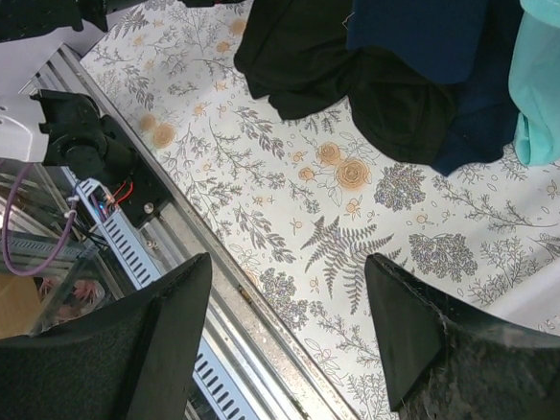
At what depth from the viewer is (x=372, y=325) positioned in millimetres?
411

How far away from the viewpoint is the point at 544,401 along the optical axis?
49mm

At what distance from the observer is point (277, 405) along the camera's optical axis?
423 mm

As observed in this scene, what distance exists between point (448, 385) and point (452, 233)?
0.370 meters

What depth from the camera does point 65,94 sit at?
45.3 cm

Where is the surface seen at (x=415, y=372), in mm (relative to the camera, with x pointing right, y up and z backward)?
(33, -40, -91)

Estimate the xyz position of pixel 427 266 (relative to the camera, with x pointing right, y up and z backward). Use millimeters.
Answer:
(162, -62, -408)

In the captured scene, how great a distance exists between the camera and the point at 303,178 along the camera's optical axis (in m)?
0.479

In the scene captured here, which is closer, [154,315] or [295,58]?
[154,315]

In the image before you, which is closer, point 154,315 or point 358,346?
point 154,315

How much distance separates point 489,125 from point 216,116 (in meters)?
0.354

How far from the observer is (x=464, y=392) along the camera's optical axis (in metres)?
0.065

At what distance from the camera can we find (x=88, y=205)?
0.581 metres

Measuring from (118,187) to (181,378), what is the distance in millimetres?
495

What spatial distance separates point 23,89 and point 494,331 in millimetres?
843

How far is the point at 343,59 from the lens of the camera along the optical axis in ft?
1.511

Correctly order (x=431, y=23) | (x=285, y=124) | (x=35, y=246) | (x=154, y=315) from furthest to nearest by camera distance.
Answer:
(x=35, y=246)
(x=285, y=124)
(x=431, y=23)
(x=154, y=315)

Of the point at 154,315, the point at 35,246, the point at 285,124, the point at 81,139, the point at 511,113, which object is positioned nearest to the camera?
the point at 154,315

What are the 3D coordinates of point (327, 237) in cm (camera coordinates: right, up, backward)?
(5.7, -3.3, -45.1)

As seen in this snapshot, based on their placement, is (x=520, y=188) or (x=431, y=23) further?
(x=520, y=188)

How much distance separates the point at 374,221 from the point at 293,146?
14.6cm

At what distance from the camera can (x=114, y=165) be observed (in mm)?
518

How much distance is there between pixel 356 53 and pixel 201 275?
0.412 metres
